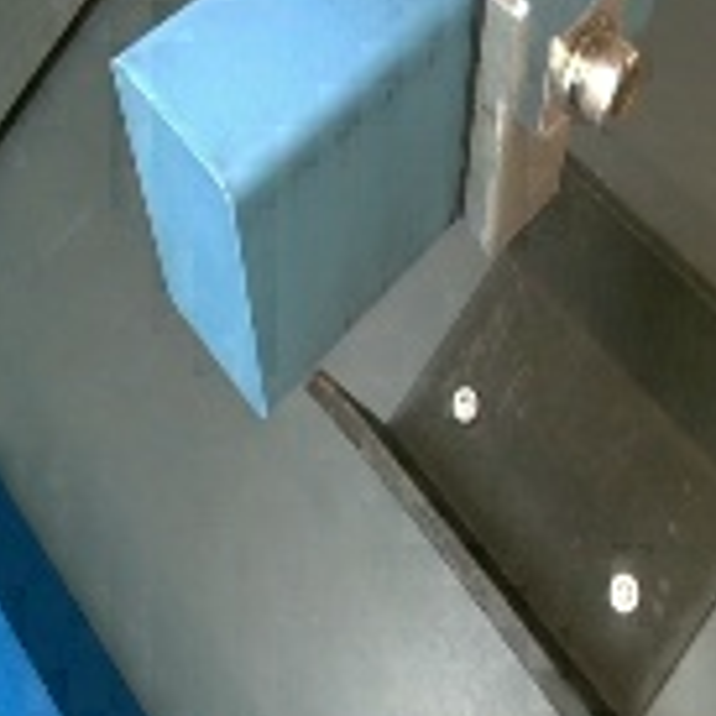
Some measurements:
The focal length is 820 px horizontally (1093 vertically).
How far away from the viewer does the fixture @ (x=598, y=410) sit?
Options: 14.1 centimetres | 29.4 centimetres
29.4 centimetres

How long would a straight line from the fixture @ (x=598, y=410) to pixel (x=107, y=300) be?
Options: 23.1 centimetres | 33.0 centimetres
23.1 centimetres

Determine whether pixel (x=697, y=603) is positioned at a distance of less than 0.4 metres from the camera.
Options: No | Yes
Yes

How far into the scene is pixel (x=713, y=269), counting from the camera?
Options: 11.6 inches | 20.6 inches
11.6 inches

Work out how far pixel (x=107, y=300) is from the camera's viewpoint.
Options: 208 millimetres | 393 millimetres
393 millimetres

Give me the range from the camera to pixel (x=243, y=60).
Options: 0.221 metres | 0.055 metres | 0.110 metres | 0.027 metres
0.110 metres

